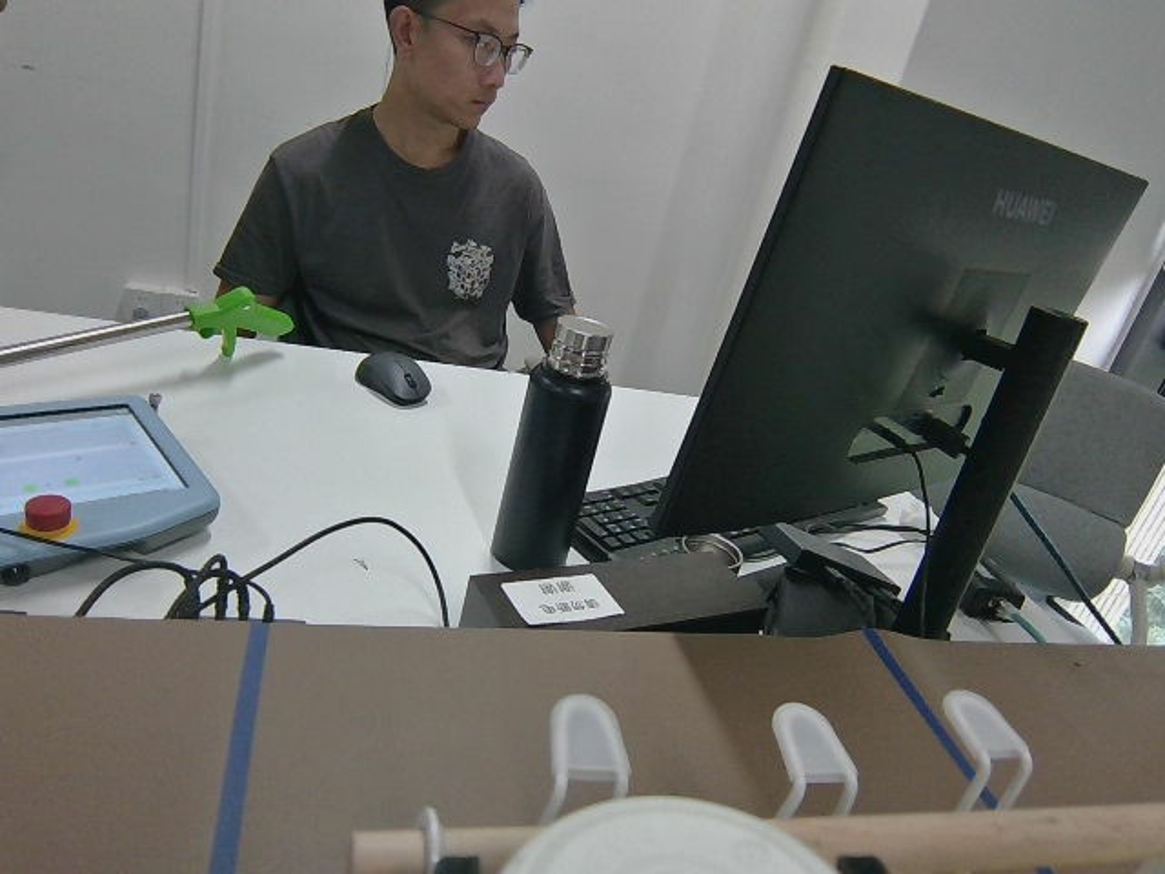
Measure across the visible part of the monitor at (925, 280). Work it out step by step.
Real size: about 31.3 cm
Edge pixels: (834, 511), (989, 122)
Apparent size = sqrt((989 - 834)^2 + (511 - 122)^2) = 419 px
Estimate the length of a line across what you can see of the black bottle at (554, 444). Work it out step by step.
Real size: about 6.6 cm
Edge pixels: (517, 436), (594, 454)
Apparent size = sqrt((594 - 517)^2 + (454 - 436)^2) = 79 px
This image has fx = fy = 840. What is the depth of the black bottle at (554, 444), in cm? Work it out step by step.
Depth = focal length * real size / apparent size = 840 * 6.6 / 79 = 70.2 cm
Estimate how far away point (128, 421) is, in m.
0.756
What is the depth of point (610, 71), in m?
2.237
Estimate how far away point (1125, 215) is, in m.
0.794
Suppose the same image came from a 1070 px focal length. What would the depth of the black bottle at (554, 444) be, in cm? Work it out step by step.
Depth = focal length * real size / apparent size = 1070 * 6.6 / 79 = 89.4 cm
